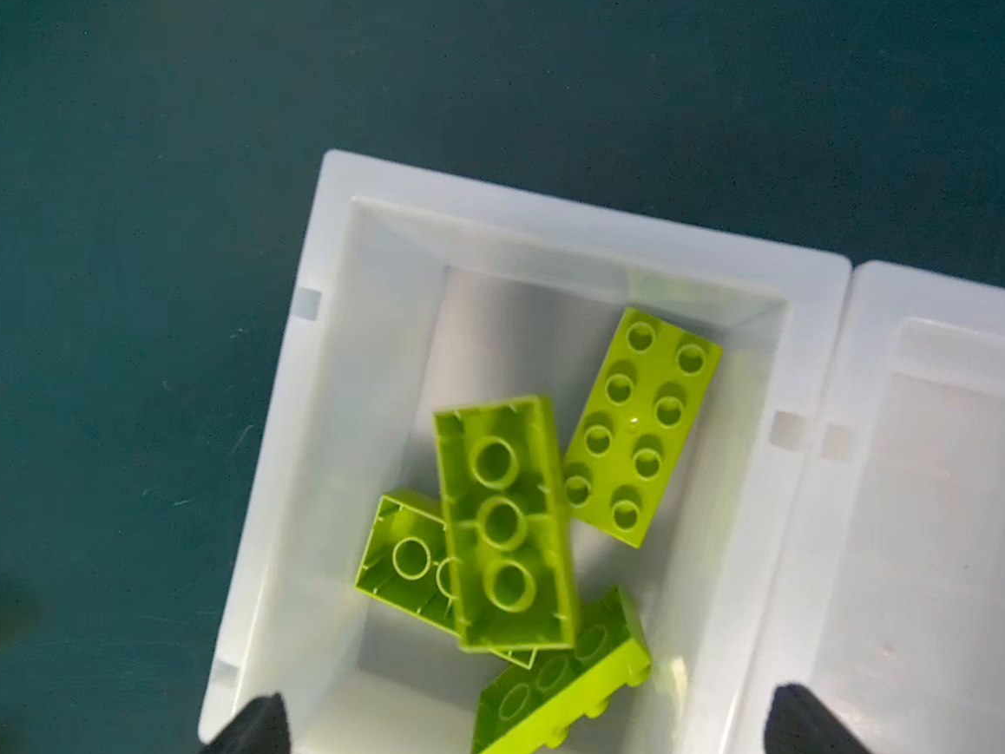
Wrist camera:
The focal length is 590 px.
Could you tell me whether the green brick at pixel [642, 408] would fit into a gap 1.6 cm wide? Format: JSON
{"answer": false}
how long is the green brick at pixel [642, 408] actually, not in the image
Measure in centimeters. Format: JSON
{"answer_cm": 6.2}
what depth is the green brick at pixel [642, 408] at
Measure in centimeters. Format: JSON
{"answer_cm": 17.9}
